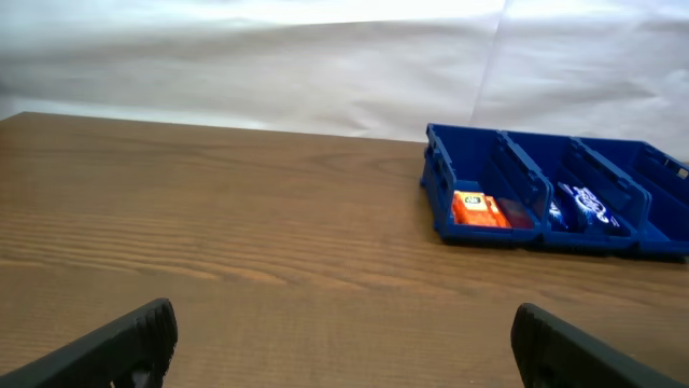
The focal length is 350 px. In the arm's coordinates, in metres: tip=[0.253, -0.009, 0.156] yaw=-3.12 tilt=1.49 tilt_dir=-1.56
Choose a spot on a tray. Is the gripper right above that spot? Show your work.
Tray: pixel (437, 185)
Spot straight below the gripper: below the picture
Gap right in the picture ~ 0.108 m
Gap up in the picture ~ 0.294 m
Picture right, in the arm's axes = (cos(yaw), sin(yaw)) = (cos(-3.12), sin(-3.12)) = (-1.000, -0.022)
Picture up, in the arm's axes = (-sin(yaw), cos(yaw)) = (0.022, -1.000)
Move = gap right * picture right + gap up * picture up = 0.108 * (-1.000, -0.022) + 0.294 * (0.022, -1.000) = (-0.102, -0.296) m
New position = tip + move = (0.253, -0.009) + (-0.102, -0.296) = (0.151, -0.305) m
Length of the move = sqrt((-0.102)**2 + (-0.296)**2) = 0.313 m
Lined up (within 0.02 m)? 0.313 >= 0.02, so no
